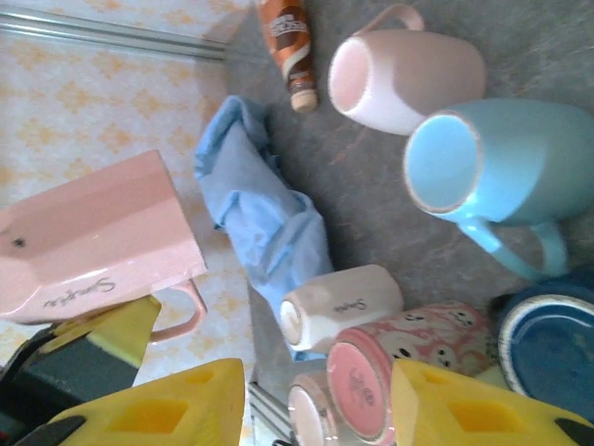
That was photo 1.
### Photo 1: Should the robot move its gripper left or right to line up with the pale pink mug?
right

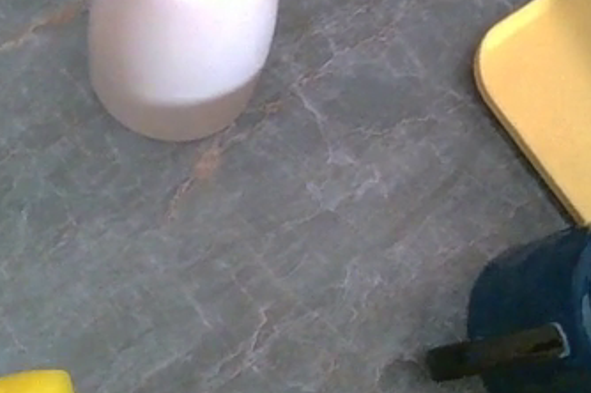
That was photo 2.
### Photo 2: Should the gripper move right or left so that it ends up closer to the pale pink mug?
left

